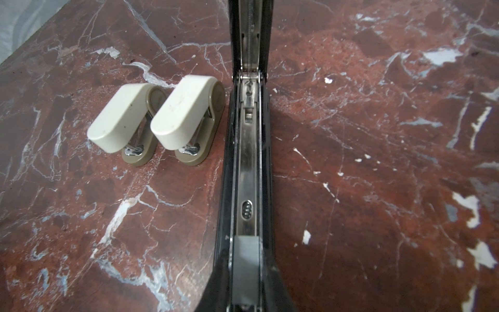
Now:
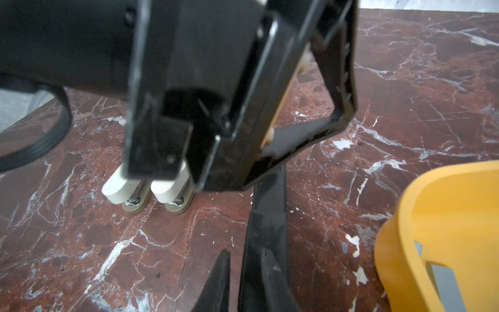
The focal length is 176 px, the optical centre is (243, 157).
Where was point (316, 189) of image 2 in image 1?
[397, 128]
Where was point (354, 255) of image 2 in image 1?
[469, 224]
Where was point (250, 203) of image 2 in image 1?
[293, 149]
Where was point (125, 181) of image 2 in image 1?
[116, 121]
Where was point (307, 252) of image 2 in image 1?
[387, 217]
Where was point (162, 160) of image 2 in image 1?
moved
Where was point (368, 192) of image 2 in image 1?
[493, 129]
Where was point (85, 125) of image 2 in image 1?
[72, 62]
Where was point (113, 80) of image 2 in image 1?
moved
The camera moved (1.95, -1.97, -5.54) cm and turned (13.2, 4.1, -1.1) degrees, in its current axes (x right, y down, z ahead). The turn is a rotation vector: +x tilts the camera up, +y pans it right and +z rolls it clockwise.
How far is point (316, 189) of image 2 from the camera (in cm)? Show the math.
Match in image 1: (397, 128)
Lens distortion: small
Without the rotation = (397, 128) rotated by (-13.2, -4.1, 1.1) degrees = (375, 172)
Shift in x = 375 - 316 = 59 px
Pixels from centre = 375 - 243 = 132 px
Depth = (focal length * move right - pixels from centre * move ahead) / shift = (176 * 1.95 - 132 * (-5.54)) / 59 = (343.2 - (-731.28)) / 59 = 1074.48 / 59 = 18.2 cm
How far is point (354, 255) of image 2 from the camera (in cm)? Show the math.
Match in image 1: (469, 224)
Lens distortion: small, but non-square pixels can throw off triangulation
Depth by eye: about 14.5 cm
